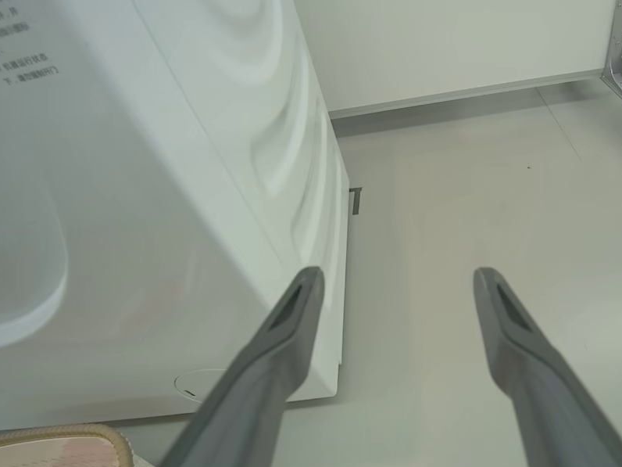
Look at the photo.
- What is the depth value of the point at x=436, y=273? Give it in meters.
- 0.589 meters
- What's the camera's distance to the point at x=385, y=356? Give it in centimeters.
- 51.1 centimeters
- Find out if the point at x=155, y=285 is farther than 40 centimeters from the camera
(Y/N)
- N
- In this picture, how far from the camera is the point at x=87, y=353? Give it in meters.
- 0.398 meters
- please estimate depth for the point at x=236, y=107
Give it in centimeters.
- 34.4 centimeters
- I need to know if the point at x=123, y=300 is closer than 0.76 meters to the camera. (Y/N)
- Y
